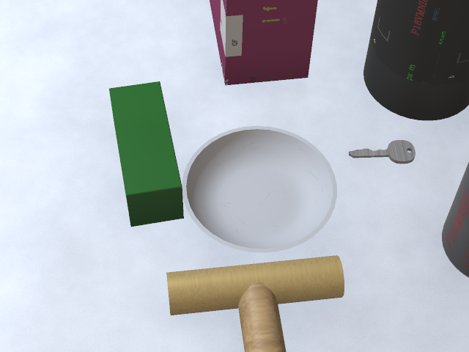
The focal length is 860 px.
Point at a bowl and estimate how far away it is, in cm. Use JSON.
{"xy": [259, 189], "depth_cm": 60.3}
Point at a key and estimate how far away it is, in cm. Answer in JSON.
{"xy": [392, 152], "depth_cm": 62.6}
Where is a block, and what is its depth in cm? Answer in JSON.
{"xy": [146, 154], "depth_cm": 57.6}
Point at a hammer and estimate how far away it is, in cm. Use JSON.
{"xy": [256, 293], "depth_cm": 53.0}
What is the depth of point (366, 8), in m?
0.719
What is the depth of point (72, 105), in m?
0.651
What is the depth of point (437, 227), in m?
0.592
